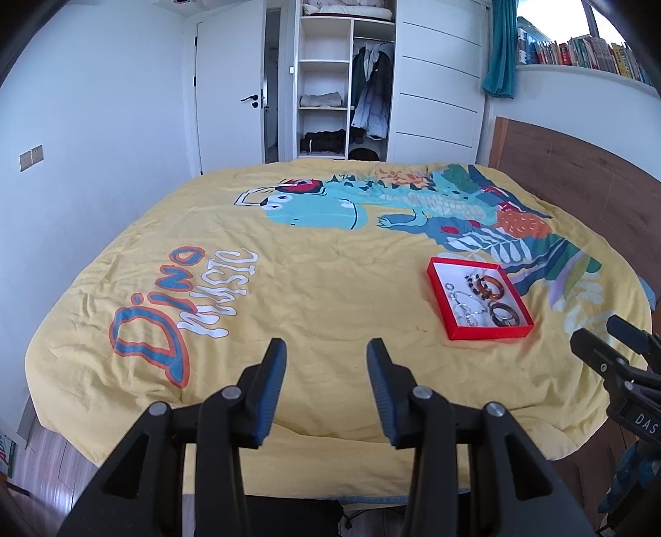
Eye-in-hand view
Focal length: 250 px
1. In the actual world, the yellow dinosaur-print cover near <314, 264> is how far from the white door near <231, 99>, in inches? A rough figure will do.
77 inches
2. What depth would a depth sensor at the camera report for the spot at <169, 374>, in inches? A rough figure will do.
12 inches
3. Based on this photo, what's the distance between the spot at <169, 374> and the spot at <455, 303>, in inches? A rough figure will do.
21 inches
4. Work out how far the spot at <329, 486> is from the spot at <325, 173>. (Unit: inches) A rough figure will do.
46 inches
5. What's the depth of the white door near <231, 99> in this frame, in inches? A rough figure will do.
63 inches
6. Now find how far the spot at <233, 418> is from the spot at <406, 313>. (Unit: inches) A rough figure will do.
17 inches
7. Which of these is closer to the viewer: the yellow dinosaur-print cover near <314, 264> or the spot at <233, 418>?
The spot at <233, 418>
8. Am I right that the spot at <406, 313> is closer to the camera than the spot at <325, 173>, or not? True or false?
True
